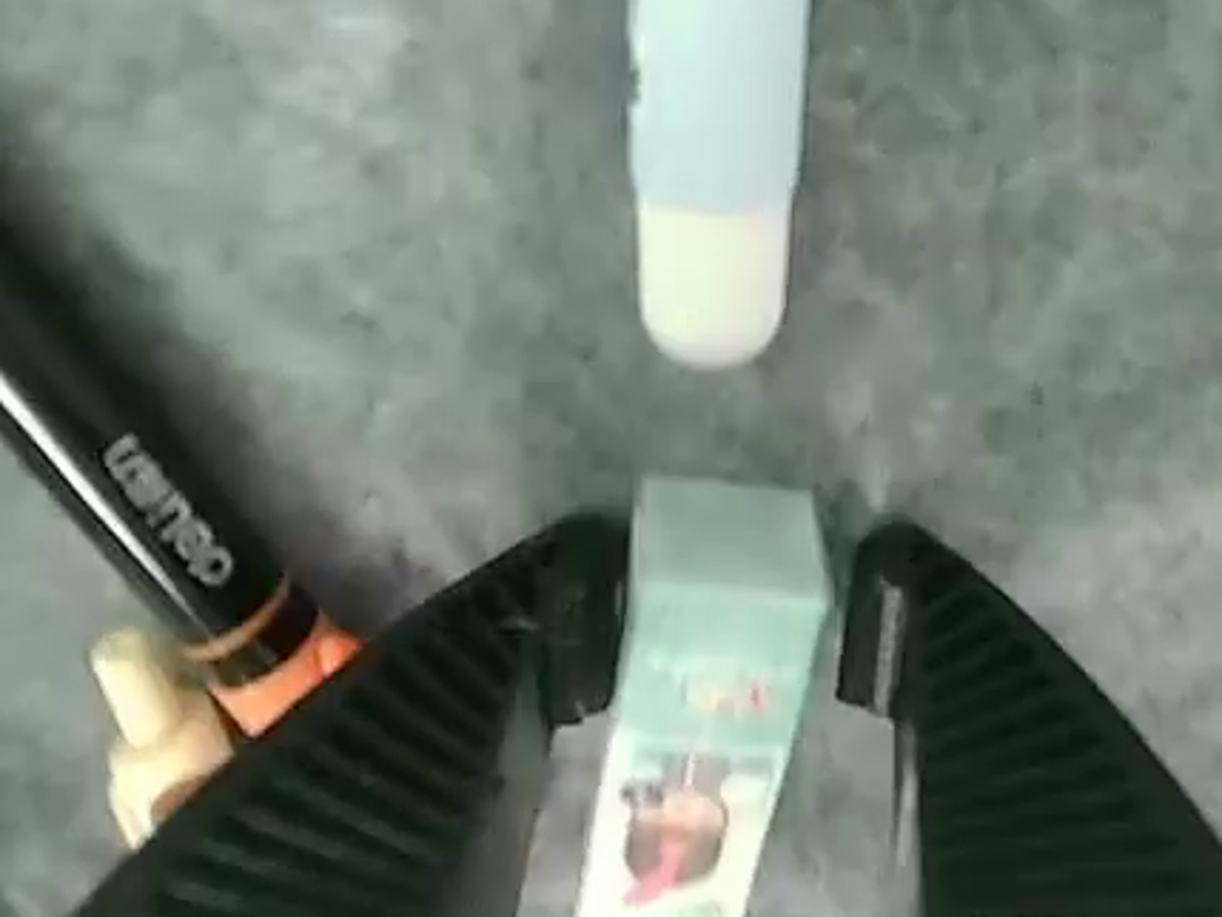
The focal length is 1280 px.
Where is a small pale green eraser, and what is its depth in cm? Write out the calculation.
Pixel: (702, 767)
Edges: (604, 742), (784, 770)
Apparent size = √((784 − 604)² + (770 − 742)²) = 182 px
Physical size ≈ 1.6 cm
Distance from the camera = focal length × physical size / apparent size = 1280 × 1.6 / 182 = 11.3 cm
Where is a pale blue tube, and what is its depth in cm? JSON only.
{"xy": [719, 12], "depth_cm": 8.5}
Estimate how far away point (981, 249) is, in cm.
10.5
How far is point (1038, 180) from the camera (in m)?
0.10
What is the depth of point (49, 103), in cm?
9.8
